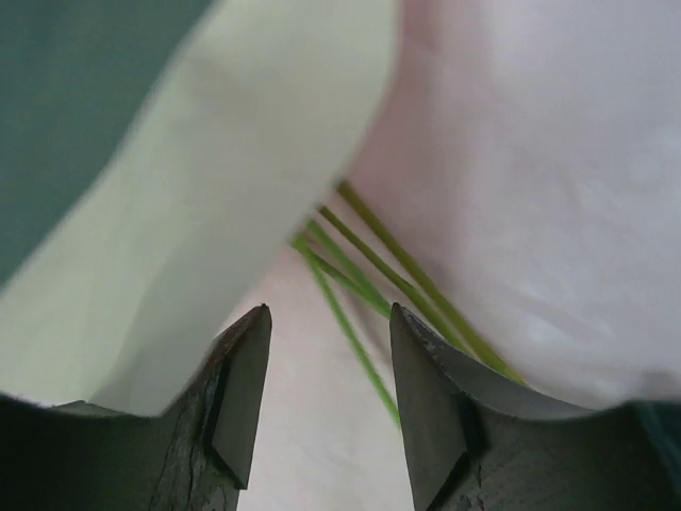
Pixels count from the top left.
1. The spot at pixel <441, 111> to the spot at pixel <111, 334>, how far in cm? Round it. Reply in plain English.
About 21 cm apart.
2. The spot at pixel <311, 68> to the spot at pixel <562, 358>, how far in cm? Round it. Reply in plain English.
About 17 cm apart.
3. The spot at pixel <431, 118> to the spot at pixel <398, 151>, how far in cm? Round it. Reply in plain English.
About 2 cm apart.
